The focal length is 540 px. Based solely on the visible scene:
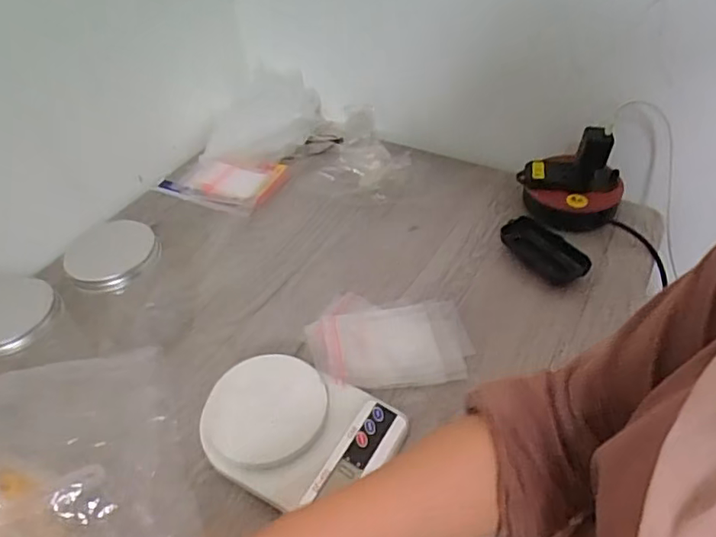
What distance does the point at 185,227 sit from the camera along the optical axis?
2.467 ft

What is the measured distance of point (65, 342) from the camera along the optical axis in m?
0.550

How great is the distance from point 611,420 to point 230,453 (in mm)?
321

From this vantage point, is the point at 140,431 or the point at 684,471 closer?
the point at 684,471

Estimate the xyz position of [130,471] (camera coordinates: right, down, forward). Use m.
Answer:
(-0.201, 0.180, 0.479)

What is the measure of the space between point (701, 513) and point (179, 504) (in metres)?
0.411

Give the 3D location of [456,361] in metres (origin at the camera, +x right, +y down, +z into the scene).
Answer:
(0.102, 0.096, 0.559)

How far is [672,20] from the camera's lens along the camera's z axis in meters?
0.561

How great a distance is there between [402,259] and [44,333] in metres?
0.397

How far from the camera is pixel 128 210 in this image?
0.810 m

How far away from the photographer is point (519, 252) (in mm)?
653

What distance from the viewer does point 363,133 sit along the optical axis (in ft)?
2.726

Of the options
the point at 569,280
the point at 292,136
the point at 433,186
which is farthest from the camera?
the point at 292,136

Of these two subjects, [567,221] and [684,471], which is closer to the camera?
[684,471]

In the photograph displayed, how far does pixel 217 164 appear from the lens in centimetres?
82.9

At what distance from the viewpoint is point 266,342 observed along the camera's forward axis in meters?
0.601

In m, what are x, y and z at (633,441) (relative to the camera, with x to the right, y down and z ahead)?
(0.120, 0.075, 0.236)

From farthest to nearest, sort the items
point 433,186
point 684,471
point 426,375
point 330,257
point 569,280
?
point 433,186, point 330,257, point 569,280, point 426,375, point 684,471

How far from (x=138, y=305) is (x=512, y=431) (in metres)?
0.490

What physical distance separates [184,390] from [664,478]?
46.6cm

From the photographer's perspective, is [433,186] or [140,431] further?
[433,186]

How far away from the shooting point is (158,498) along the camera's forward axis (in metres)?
0.468

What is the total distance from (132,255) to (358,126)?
1.267ft
